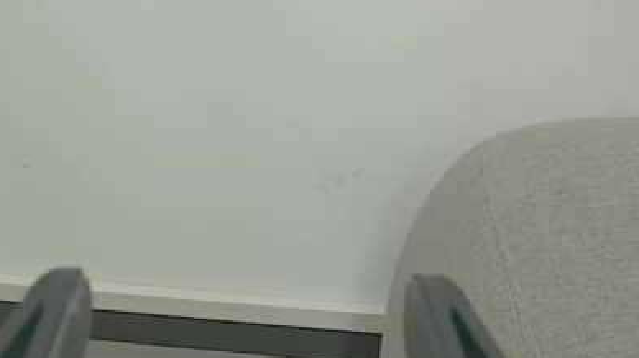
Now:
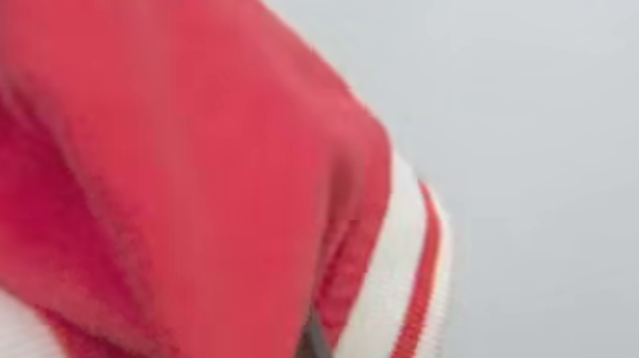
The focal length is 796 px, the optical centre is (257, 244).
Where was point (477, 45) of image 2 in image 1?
out of view
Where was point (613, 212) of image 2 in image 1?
out of view
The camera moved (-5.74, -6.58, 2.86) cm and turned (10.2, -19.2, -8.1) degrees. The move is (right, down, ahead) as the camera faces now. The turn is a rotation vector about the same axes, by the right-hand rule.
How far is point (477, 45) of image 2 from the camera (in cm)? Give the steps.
Match in image 1: out of view, so can't triangulate
Depth ≈ 59.6 cm
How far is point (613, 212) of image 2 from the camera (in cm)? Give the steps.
Match in image 1: out of view, so can't triangulate
Depth ≈ 59.1 cm
